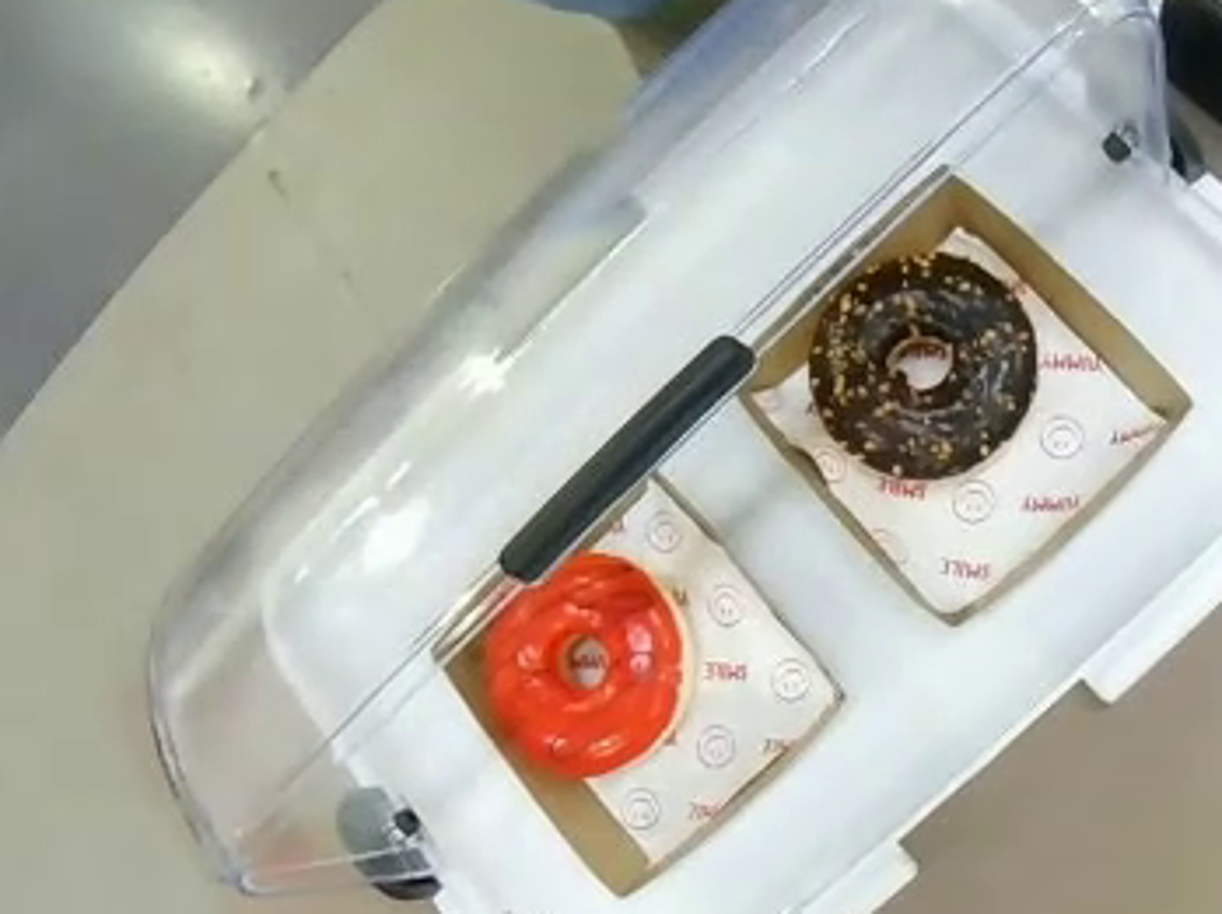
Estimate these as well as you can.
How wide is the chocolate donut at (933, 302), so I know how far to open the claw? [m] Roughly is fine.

That'd be about 0.09 m.

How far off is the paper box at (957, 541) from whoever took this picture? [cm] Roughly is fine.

Roughly 51 cm from the viewpoint.

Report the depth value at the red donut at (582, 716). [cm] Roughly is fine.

Around 52 cm.

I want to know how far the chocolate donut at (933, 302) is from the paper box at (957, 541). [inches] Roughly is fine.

The distance is about 4 in.

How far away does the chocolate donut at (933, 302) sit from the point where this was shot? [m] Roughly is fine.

About 0.50 m from the camera.

